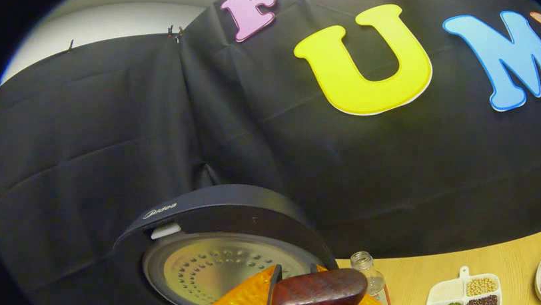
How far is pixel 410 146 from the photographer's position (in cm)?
41.9

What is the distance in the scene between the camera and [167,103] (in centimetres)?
81.3

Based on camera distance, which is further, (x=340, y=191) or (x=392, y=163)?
(x=340, y=191)

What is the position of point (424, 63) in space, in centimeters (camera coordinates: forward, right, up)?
(35.2, 33.1, 24.3)

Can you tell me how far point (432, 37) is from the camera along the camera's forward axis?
1.089ft

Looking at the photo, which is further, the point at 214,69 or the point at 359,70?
the point at 214,69

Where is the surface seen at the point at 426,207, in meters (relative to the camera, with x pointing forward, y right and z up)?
(0.410, 0.382, -0.145)

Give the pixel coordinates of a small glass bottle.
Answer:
(366, 265)

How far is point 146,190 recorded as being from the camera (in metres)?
0.731

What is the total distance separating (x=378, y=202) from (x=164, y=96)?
916 millimetres

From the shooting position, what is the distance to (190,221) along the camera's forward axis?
4.45 inches

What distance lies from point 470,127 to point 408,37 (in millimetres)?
277

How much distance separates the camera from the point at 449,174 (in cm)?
36.7

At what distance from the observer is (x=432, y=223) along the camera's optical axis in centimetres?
40.1

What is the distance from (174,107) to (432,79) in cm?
87.0

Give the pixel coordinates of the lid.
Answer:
[215, 258]

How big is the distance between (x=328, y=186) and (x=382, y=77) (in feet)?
1.163

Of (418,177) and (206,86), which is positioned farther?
(206,86)

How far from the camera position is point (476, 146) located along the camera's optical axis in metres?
0.317
